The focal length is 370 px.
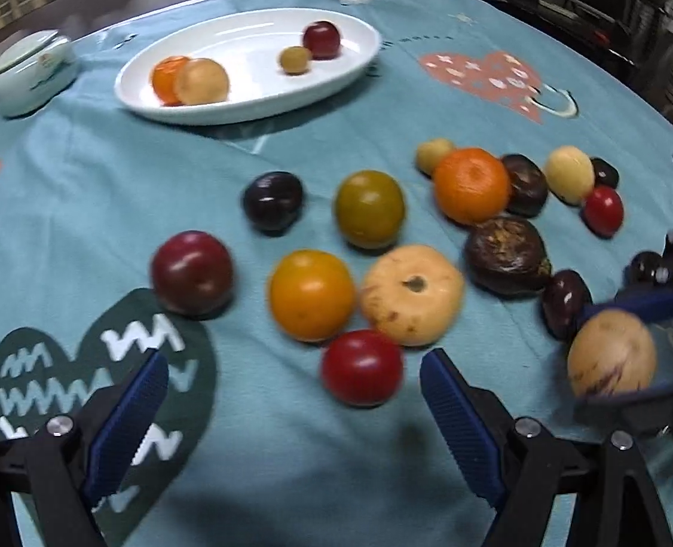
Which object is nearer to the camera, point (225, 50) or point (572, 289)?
point (572, 289)

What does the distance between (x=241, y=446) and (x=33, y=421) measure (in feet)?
0.361

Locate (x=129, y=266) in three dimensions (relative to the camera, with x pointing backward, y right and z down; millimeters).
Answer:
(-180, -113, -2)

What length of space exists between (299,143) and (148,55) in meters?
0.233

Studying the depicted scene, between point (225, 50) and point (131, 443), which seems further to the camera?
point (225, 50)

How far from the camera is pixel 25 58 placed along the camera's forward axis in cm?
26.5

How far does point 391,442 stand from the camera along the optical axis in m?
0.134

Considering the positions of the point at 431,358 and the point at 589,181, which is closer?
the point at 431,358

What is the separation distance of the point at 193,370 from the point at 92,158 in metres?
0.210

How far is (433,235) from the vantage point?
0.650 ft

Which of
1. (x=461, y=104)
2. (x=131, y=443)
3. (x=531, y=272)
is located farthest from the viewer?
(x=461, y=104)

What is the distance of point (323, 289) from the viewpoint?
0.144m

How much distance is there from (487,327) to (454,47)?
348mm

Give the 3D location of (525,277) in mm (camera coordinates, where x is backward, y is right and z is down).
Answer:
(-157, 90, 3)

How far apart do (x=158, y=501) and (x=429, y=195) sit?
21.2 centimetres

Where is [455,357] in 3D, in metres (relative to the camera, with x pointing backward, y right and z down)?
(-0.155, 0.054, 0.038)

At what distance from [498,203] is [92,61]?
0.528 meters

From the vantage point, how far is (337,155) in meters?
0.233

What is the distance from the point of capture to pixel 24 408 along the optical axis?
0.127 metres

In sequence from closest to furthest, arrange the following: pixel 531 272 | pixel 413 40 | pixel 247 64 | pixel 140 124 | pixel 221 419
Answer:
1. pixel 221 419
2. pixel 531 272
3. pixel 140 124
4. pixel 247 64
5. pixel 413 40

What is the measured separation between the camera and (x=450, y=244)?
19.5cm

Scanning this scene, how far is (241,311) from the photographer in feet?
0.552

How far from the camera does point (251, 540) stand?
10.8 cm
